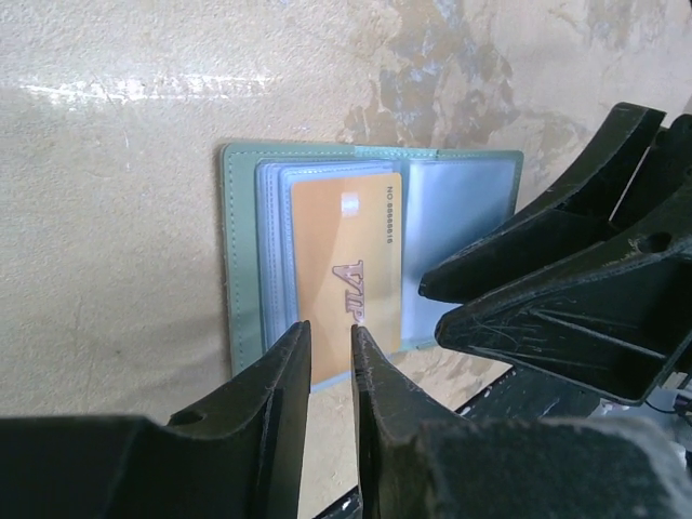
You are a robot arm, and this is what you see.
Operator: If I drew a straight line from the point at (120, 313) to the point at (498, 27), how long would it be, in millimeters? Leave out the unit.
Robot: 224
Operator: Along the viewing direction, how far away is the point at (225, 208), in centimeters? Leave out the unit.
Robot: 15.1
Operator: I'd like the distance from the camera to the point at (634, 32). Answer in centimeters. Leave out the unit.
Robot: 31.8
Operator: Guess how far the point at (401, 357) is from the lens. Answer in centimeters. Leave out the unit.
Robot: 23.3
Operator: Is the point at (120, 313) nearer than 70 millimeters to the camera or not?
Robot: No
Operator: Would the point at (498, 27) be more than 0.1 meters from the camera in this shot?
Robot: Yes
